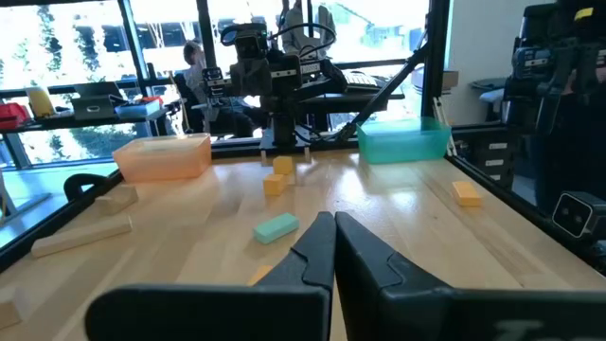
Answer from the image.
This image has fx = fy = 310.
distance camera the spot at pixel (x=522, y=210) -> The camera is 43.9 centimeters from the spot at pixel (x=522, y=210).
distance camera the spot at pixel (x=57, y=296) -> The camera is 35.1 centimeters from the spot at pixel (x=57, y=296).
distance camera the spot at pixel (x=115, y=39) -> The camera is 280.0 centimeters from the spot at pixel (x=115, y=39).
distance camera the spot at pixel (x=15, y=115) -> The camera is 181.0 centimeters from the spot at pixel (x=15, y=115).
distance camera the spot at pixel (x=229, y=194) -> The camera is 57.6 centimeters from the spot at pixel (x=229, y=194).
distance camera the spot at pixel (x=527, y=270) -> The camera is 32.9 centimeters from the spot at pixel (x=527, y=270).
